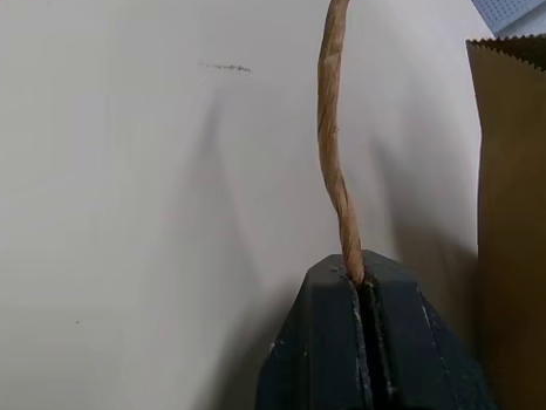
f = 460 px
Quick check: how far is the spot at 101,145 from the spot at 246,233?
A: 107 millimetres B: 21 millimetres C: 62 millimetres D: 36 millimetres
D

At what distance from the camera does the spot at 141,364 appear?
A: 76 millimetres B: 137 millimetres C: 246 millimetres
A

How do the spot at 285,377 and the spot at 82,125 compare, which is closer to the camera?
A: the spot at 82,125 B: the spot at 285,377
B

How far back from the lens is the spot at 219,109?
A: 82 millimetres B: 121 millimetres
B

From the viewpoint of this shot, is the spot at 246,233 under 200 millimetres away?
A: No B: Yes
B

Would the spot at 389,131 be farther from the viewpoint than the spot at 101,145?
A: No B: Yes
B

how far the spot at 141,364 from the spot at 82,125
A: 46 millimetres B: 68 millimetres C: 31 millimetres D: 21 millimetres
A

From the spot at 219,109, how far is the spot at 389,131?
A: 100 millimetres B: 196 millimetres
A

